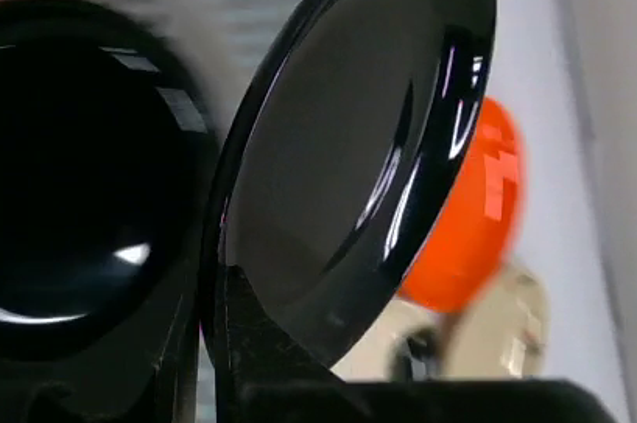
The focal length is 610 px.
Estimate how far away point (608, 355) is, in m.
0.674
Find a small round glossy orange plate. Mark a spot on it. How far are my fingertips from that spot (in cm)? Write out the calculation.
Where the fingertips would meet: pixel (207, 275), depth ≈ 14.9 cm
Small round glossy orange plate: pixel (464, 251), depth ≈ 44.2 cm
Forward = object depth - fingertip depth = 44.2 - 14.9 = 29.3 cm
Right of the fingertips ≈ 17.5 cm
Down from the fingertips ≈ 1.4 cm
Distance = sqrt(forward^2 + right^2 + down^2) = sqrt(29.3^2 + 17.5^2 + 1.4^2) = 34.2 cm
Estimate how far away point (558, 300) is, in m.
0.569
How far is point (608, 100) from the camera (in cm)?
52.9
